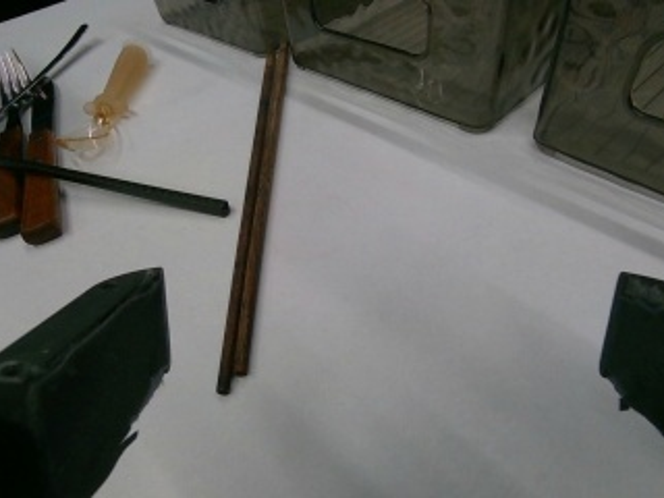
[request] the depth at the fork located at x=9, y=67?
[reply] 36.1cm
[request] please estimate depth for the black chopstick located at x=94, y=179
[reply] 23.3cm
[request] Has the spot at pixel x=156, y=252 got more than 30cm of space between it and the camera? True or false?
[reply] False
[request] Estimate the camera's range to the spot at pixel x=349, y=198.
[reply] 20.4cm
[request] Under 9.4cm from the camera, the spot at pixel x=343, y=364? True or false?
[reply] False
